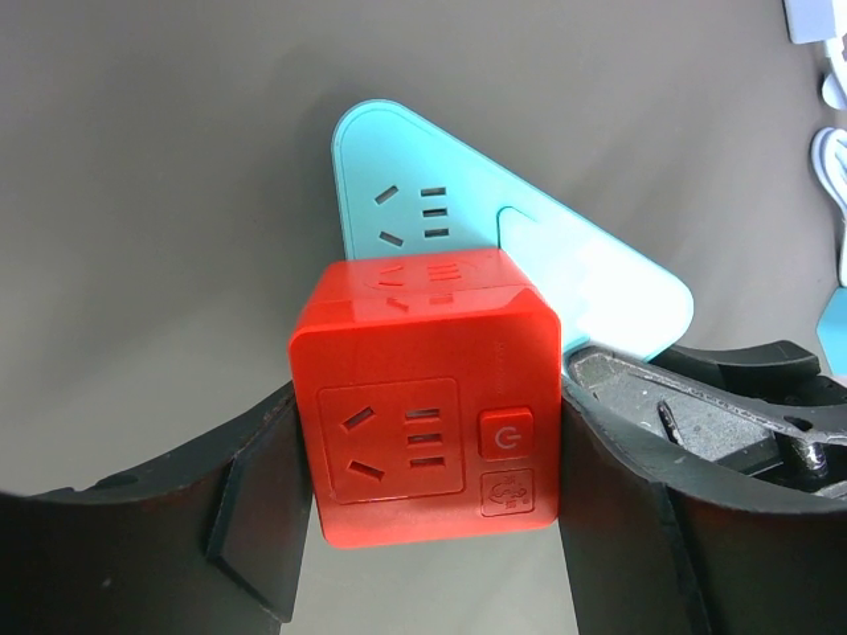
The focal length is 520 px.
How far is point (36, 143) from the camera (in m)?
0.138
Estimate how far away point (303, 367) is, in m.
0.108
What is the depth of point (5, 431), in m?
0.148
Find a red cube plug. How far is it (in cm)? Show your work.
Pixel: (425, 356)
Edge pixels: (300, 409), (559, 384)
Size in pixels = sqrt((559 - 300)**2 + (409 - 384)**2) = 260 px
Actual size ~ 5.6 cm
Depth = focal length * actual size / size in pixels = 520 * 5.6 / 260 = 11.2 cm
